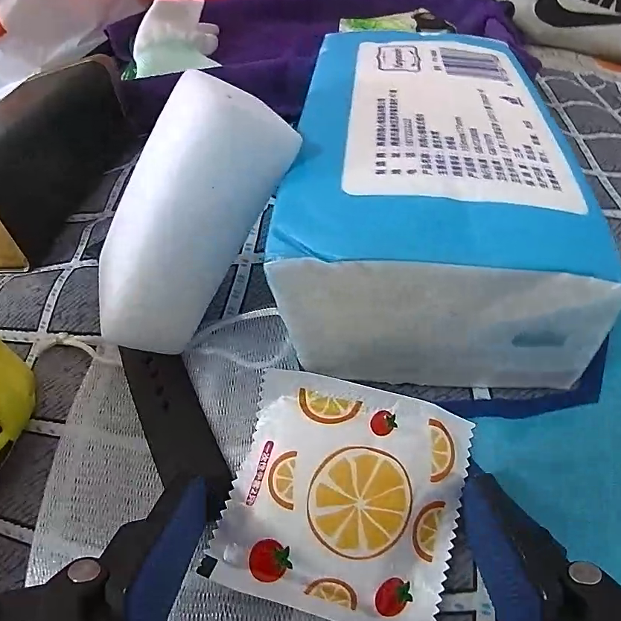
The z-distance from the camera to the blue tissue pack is four inches.
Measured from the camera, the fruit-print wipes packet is four inches away.
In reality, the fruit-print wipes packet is two inches wide.
